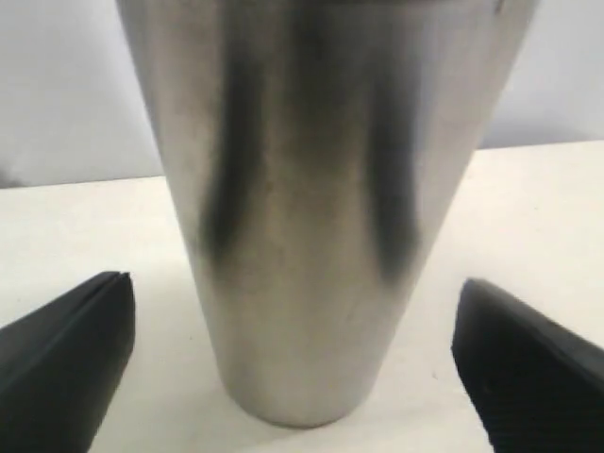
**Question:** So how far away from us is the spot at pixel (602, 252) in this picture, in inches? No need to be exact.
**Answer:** approximately 9 inches

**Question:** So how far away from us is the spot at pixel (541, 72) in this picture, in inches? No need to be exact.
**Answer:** approximately 12 inches

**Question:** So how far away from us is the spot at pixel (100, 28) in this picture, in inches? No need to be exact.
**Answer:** approximately 9 inches

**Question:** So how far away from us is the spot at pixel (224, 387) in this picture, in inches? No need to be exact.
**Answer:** approximately 7 inches

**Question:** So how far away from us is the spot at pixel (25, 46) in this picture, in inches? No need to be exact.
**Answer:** approximately 9 inches

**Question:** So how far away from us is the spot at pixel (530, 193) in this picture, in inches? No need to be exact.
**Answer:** approximately 11 inches

